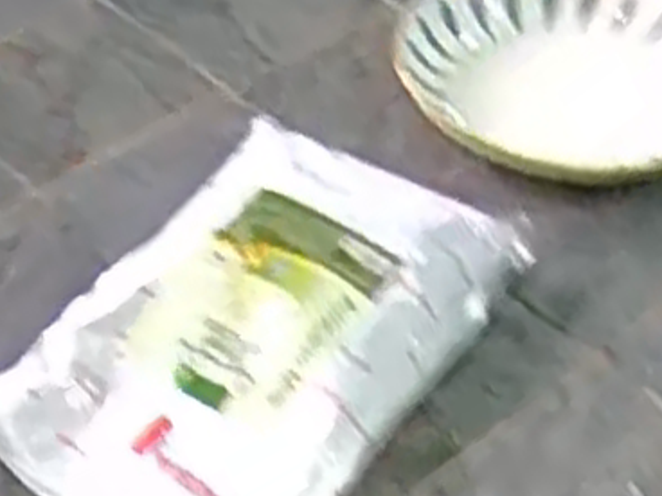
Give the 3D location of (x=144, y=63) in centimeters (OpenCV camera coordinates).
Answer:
(-12.6, -12.5, 85.2)

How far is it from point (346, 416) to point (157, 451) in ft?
0.29

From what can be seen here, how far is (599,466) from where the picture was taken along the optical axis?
2.014 feet

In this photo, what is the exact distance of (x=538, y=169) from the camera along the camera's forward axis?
2.443ft

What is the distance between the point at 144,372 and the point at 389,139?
1.007 feet

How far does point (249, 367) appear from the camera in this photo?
1.999 feet

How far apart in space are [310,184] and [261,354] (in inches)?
4.40

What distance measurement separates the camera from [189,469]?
23.12 inches

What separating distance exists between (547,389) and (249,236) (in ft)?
0.56

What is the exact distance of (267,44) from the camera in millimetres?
850

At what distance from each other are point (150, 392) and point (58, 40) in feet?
1.18

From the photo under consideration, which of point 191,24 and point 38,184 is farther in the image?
point 191,24

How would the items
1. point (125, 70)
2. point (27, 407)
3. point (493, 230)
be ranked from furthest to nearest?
point (125, 70) → point (493, 230) → point (27, 407)

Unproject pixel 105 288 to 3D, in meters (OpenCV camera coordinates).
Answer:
(-0.118, 0.021, 0.653)

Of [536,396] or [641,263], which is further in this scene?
[641,263]

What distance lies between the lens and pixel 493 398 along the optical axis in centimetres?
63.4

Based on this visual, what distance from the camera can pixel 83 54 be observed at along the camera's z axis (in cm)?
84.9

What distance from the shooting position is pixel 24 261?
2.268 feet

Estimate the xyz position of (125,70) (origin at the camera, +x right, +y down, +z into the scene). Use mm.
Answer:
(-139, -120, 846)

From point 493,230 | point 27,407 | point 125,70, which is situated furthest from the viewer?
point 125,70

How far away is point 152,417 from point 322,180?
0.592ft

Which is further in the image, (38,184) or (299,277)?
(38,184)

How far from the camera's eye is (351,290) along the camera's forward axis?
2.074ft
